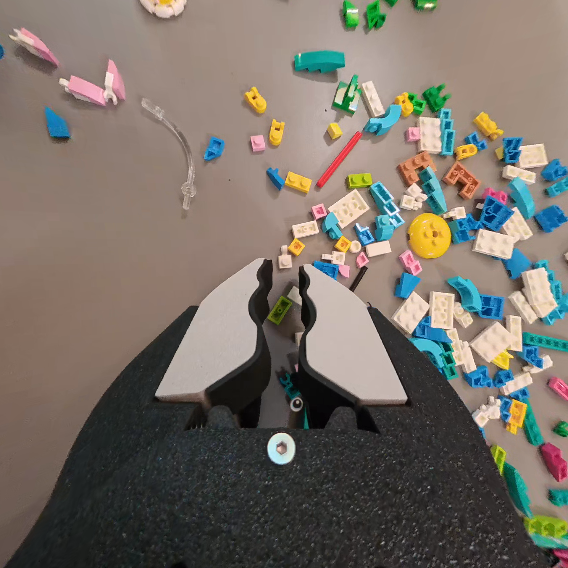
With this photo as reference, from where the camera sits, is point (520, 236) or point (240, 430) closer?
point (240, 430)

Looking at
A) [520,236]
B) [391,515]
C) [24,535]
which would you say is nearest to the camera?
[391,515]

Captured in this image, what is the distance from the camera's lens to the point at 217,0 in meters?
0.153

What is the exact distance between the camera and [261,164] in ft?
0.500

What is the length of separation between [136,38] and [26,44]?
0.056m

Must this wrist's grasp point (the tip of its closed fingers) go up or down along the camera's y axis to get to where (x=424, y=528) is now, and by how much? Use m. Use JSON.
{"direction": "down", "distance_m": 0.051}

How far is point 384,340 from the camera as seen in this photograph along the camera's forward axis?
3.15 inches

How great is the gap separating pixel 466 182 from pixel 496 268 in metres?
0.066

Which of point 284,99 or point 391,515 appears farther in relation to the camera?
point 284,99

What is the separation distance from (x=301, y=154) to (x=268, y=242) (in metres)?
0.063

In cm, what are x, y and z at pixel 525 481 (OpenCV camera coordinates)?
(17.0, 13.9, 16.8)

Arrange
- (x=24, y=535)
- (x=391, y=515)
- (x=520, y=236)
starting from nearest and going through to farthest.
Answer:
1. (x=391, y=515)
2. (x=24, y=535)
3. (x=520, y=236)

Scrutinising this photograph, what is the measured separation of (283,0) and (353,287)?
0.199 m

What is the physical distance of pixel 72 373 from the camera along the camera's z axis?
0.130 meters

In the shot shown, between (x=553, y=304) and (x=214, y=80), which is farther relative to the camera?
(x=553, y=304)

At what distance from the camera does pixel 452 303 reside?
6.33 inches

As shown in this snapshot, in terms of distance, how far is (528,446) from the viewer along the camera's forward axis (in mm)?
170

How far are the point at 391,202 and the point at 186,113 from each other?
0.464 ft

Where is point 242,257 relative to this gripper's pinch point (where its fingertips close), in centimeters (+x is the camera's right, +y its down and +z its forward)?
(-2.6, -0.6, 0.5)

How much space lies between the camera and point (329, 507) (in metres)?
0.042

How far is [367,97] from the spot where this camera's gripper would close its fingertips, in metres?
0.131

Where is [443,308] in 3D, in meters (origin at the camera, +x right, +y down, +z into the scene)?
(0.107, 0.017, 0.161)

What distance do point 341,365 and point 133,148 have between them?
0.540 feet

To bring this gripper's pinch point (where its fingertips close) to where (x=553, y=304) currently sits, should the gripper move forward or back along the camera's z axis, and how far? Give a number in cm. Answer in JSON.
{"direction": "forward", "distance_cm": 3.0}

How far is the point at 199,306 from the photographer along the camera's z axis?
93 millimetres

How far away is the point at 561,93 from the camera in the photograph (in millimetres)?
191

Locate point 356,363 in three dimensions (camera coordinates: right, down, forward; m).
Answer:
(0.022, 0.024, 0.072)
